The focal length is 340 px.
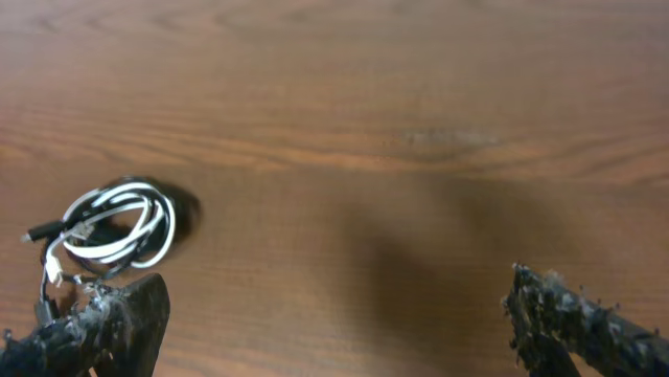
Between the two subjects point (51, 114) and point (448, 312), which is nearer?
point (448, 312)

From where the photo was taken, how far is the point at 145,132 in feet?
1.168

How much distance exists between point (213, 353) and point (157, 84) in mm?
312

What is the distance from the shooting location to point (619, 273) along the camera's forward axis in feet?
0.776

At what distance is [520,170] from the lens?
0.946 feet

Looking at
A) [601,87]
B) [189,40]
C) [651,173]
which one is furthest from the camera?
[189,40]

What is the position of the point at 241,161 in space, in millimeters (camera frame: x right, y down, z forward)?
(-85, -24, 322)

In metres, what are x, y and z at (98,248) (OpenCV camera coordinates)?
(-0.171, 0.045, 0.247)

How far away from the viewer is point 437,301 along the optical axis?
0.239 meters

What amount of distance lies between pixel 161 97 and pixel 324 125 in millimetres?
196

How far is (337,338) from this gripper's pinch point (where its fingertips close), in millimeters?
154

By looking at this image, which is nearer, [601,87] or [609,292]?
[609,292]

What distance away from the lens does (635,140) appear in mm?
294

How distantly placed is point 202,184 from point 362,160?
0.487 feet

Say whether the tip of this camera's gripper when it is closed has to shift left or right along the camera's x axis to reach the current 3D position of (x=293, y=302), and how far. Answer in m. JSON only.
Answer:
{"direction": "left", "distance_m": 0.028}

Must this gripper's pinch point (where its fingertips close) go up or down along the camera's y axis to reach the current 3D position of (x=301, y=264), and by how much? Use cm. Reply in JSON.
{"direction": "down", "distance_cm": 2.5}

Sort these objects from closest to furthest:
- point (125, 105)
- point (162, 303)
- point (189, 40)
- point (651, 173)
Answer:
1. point (162, 303)
2. point (651, 173)
3. point (125, 105)
4. point (189, 40)

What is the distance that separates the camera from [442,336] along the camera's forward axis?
227mm

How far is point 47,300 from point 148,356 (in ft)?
0.820

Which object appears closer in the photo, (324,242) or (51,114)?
(324,242)

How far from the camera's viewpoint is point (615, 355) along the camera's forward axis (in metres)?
0.062

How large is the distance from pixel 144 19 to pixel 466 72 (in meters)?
0.440

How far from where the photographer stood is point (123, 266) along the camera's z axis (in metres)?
0.255

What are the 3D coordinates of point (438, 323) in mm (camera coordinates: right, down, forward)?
(73, 93, 231)

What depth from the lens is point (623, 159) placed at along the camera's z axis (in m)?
0.285

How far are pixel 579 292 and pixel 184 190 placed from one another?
0.325 meters

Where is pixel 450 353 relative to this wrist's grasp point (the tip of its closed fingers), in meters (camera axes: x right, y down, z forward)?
(0.078, 0.074, 0.126)
